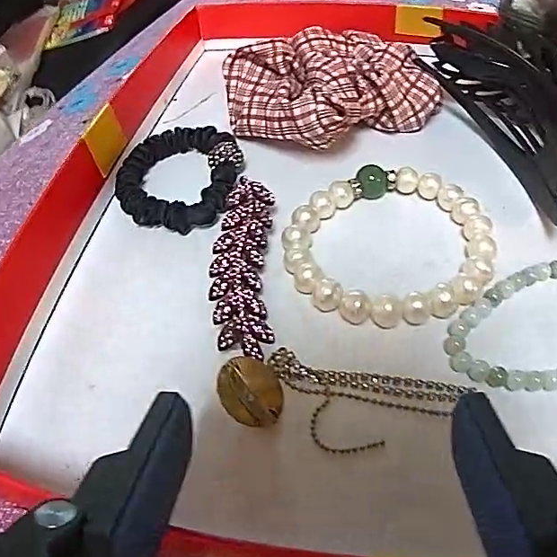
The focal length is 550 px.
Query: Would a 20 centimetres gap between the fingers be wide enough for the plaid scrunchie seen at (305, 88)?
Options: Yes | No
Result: Yes
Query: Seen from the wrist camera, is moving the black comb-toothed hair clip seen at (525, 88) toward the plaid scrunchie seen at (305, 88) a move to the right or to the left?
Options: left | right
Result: left
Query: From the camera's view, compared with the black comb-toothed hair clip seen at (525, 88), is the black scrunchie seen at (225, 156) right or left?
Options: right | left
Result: left
